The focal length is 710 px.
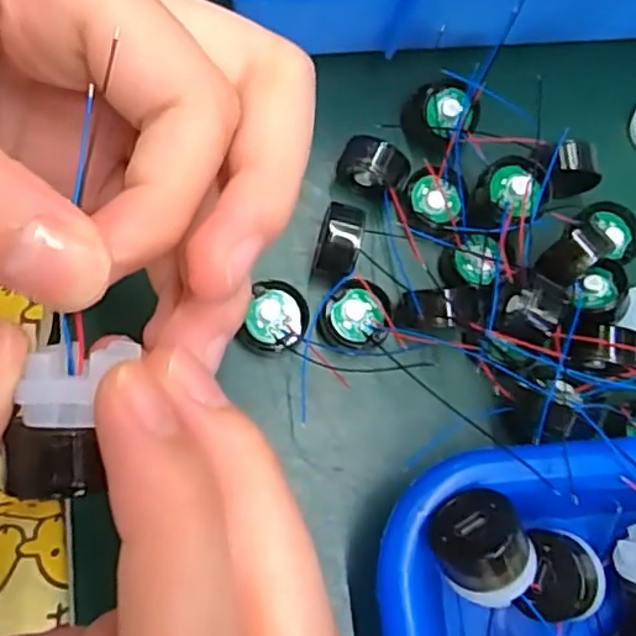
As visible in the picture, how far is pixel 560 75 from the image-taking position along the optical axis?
9.85 inches

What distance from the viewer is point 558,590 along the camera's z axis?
0.188 m

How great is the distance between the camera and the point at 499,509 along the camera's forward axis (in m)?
0.174

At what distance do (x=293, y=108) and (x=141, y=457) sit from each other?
65 millimetres

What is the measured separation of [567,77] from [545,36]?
17 millimetres

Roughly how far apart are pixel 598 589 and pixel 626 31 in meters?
0.183

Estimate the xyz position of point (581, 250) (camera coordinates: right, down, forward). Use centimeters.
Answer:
(7.4, -2.0, 20.5)

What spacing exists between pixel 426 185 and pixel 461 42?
0.183 ft

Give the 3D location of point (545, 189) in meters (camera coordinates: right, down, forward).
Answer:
(0.068, -0.040, 0.217)

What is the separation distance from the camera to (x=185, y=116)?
11.3 centimetres

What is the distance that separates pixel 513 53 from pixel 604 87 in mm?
34

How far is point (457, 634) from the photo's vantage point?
204mm

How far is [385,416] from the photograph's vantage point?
218 mm

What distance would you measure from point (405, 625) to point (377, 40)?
17.3 cm

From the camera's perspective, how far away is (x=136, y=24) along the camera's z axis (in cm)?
11.4

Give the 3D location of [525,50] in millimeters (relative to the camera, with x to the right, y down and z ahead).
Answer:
(73, -95, 248)

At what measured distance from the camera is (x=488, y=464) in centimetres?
18.9

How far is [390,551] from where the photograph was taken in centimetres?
18.2
